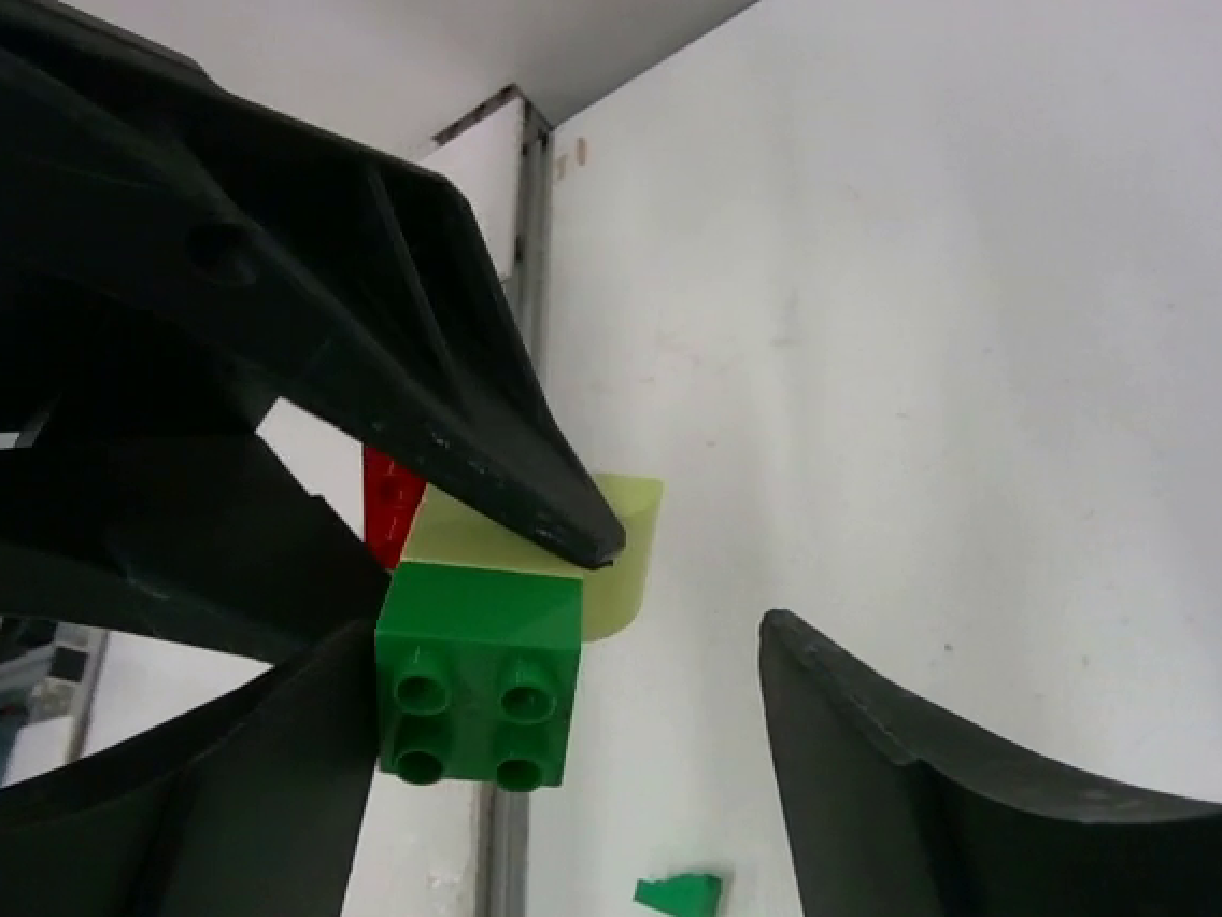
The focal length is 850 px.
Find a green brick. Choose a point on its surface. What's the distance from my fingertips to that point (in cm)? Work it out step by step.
Where the fingertips would meet: at (574, 632), depth ≈ 14.9 cm
Green brick: at (478, 646), depth ≈ 13.0 cm
Ahead = object depth - fingertip depth = 13.0 - 14.9 = -1.9 cm
Right of the fingertips ≈ -1.4 cm
Down from the fingertips ≈ 0.0 cm
Straight-line distance = √(ahead² + right² + down²) = √((-1.9)² + (-1.4)² + 0.0²) = 2.4 cm
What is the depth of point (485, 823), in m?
0.444
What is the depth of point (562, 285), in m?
0.576
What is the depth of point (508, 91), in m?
0.716
